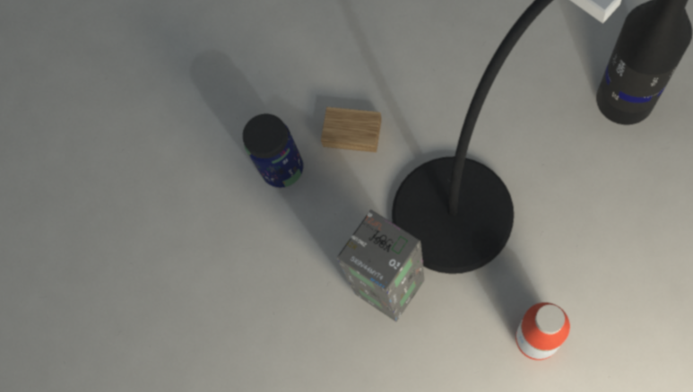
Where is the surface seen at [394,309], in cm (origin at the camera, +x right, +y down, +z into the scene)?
(5.6, 13.4, 101.9)

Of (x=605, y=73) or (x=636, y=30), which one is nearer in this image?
(x=636, y=30)

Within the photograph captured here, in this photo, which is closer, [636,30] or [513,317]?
[636,30]

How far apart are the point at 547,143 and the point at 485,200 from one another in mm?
121

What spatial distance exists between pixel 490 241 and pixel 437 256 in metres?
0.070

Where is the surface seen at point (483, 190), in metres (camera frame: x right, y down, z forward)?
(0.178, -0.007, 1.116)

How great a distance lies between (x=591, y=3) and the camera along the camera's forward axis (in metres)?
0.804

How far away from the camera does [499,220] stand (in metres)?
1.102

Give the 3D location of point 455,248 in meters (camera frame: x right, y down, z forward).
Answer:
(0.139, 0.067, 1.096)

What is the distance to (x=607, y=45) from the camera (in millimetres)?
1180

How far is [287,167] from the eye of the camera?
1105 mm

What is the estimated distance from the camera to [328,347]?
3.587ft

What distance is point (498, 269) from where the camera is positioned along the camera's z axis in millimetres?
1101

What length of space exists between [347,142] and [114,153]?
0.335 metres

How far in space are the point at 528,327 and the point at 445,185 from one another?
24.0 centimetres

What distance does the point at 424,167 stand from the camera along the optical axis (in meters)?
1.135

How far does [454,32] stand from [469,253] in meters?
0.325

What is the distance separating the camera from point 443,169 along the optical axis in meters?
1.132

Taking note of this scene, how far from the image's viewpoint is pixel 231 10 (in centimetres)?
126.3

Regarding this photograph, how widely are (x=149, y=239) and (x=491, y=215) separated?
0.460 m
